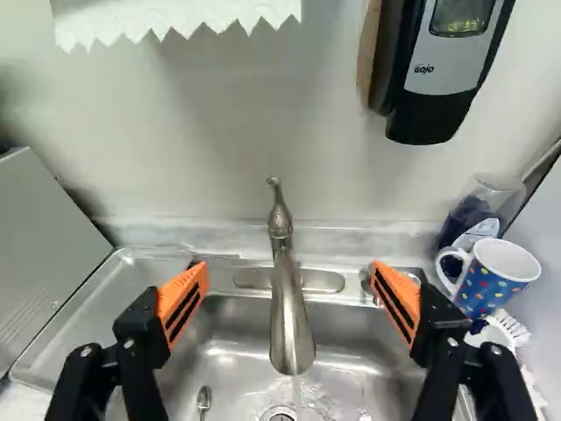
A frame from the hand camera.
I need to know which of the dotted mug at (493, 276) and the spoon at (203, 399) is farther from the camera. The spoon
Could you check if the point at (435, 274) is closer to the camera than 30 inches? Yes
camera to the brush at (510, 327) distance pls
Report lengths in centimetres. ~33.3 centimetres
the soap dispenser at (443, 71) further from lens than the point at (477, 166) No
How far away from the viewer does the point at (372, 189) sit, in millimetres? ~434 millimetres
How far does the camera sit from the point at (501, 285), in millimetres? ~311 millimetres
